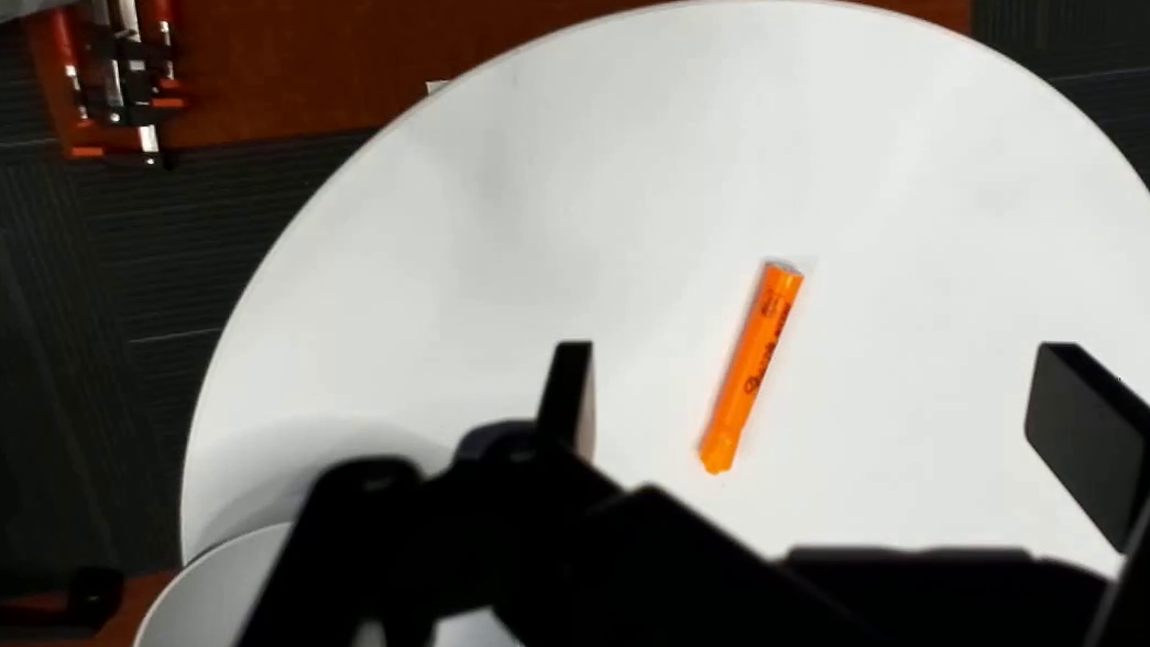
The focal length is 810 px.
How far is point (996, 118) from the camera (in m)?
0.417
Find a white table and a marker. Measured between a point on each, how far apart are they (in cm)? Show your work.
White table: at (882, 157), depth ≈ 41.3 cm
Marker: at (749, 370), depth ≈ 40.1 cm
Gap across the image ≈ 12.8 cm
Depth gap = 41.3 − 40.1 = 1.2 cm
Distance = √(gap across the image² + depth gap²) = √(12.8² + 1.2²) = 12.9 cm
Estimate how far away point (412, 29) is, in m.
1.033
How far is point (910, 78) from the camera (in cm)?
40.3
